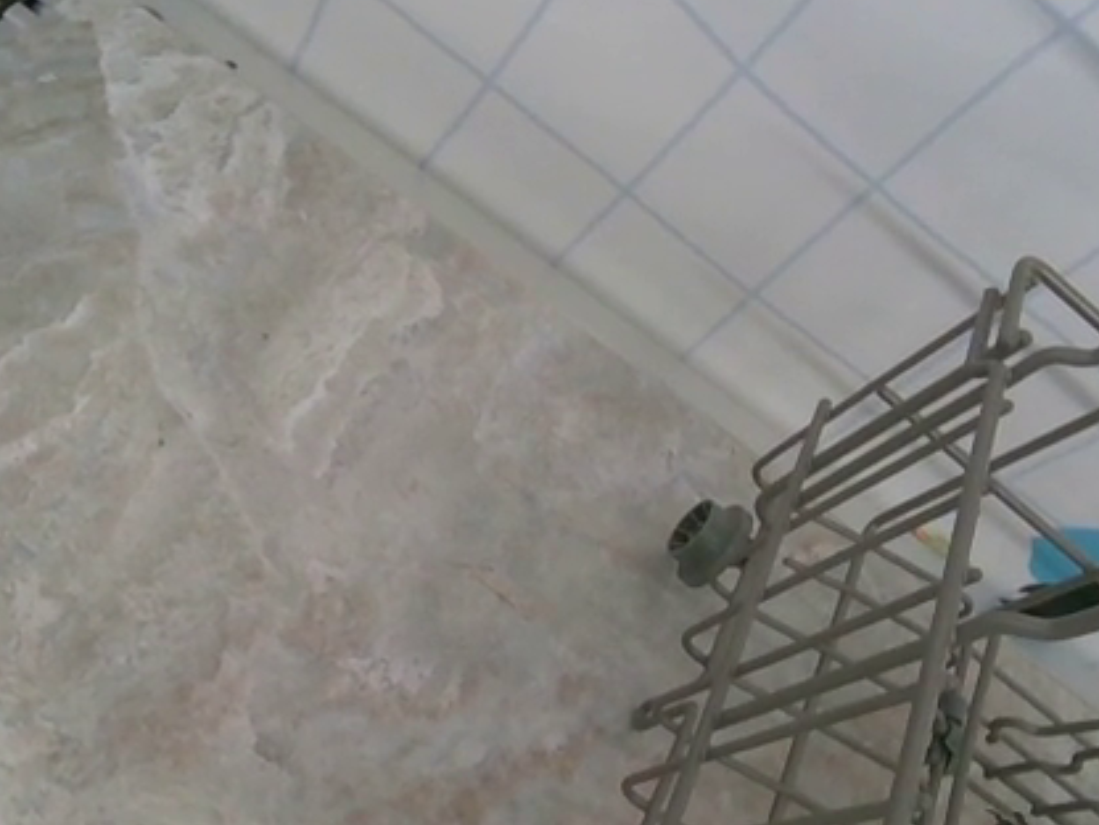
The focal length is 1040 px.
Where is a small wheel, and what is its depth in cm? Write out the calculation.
Location: (706, 540)
Edges: (675, 563), (752, 512)
Size in pixels = sqrt((752 - 675)**2 + (563 - 512)**2) = 92 px
True size ~ 3.4 cm
Distance from the camera = focal length * true size / size in pixels = 1040 * 3.4 / 92 = 38.4 cm
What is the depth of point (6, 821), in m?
0.276
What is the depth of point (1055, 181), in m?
0.369
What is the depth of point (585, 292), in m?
0.478
